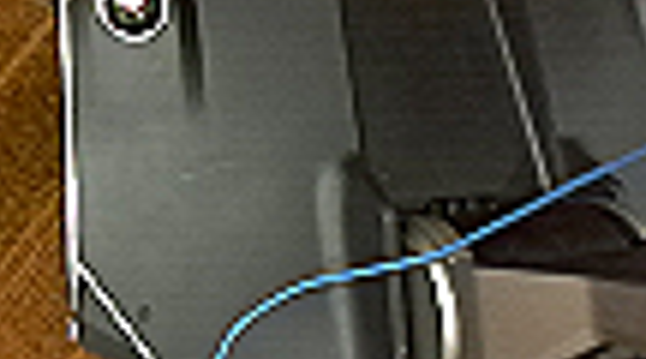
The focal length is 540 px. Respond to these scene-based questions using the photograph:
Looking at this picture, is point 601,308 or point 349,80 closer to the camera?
point 601,308

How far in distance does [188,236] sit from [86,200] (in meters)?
0.08

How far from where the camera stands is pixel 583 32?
540mm

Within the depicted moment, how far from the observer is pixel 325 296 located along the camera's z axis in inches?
16.20

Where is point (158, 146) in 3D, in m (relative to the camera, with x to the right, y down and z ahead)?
(-0.127, -0.025, 0.409)

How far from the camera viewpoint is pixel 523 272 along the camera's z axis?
1.105 feet

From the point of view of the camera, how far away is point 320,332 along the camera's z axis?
1.335ft

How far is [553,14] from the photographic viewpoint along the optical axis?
0.53m

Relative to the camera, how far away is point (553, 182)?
20.27 inches

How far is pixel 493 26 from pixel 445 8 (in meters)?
0.05

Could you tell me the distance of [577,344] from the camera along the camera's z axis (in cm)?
28.8

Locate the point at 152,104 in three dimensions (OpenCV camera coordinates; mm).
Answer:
(-133, -58, 412)

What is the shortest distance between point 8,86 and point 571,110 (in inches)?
24.99

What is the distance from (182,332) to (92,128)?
0.544ft

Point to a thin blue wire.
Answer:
[505,224]

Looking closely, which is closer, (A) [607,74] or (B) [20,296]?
(A) [607,74]

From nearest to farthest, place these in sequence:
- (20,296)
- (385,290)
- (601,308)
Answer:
(601,308) → (385,290) → (20,296)

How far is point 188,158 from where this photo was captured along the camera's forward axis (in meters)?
0.41
